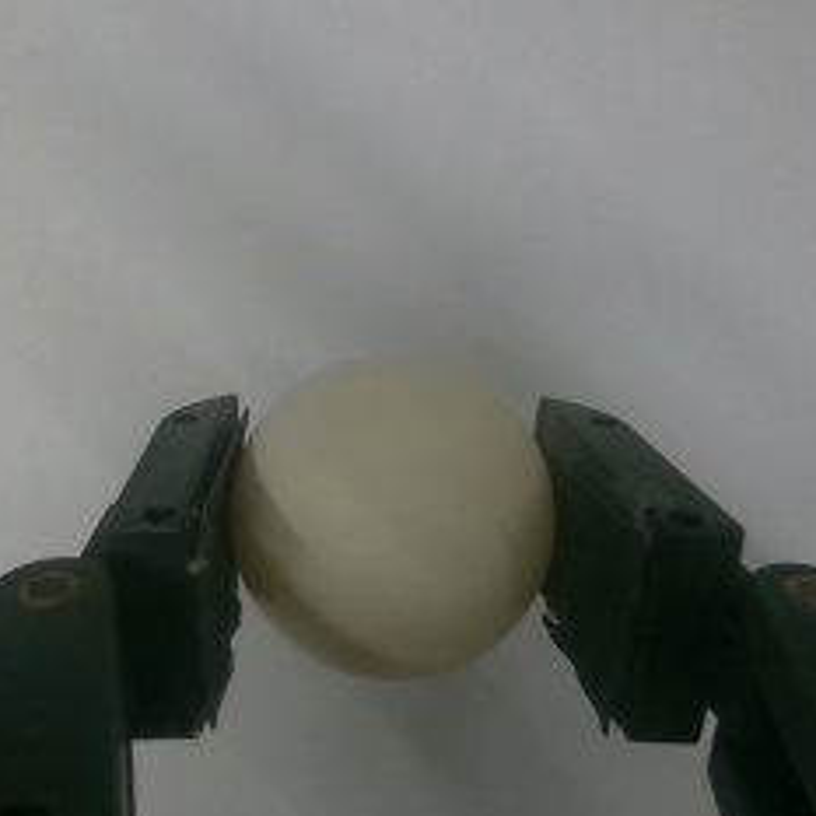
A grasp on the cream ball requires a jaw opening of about 37 millimetres.
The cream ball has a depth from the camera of 83 millimetres.
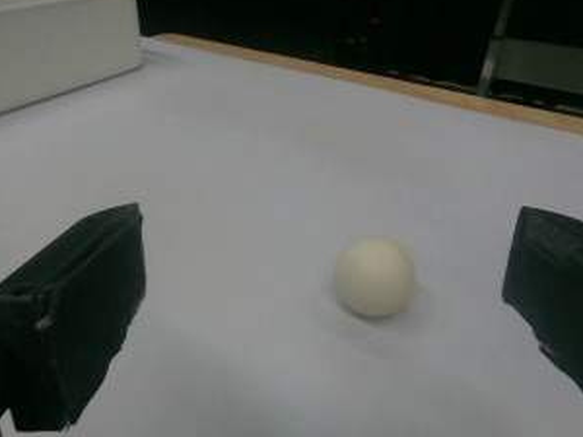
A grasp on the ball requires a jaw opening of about 40 millimetres.
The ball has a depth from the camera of 202 millimetres.
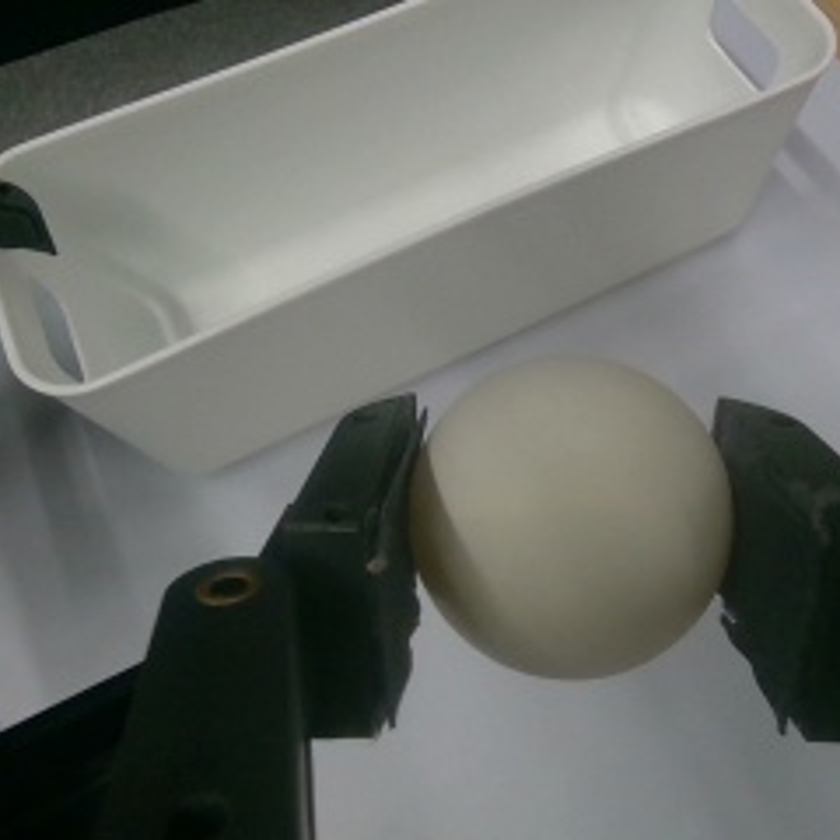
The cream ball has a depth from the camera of 84 millimetres.
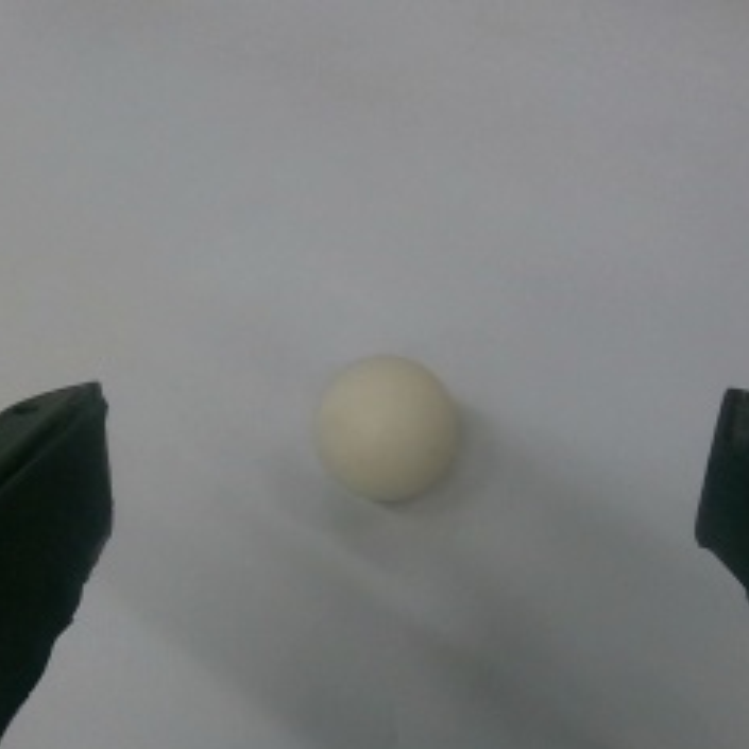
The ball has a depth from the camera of 180 millimetres.
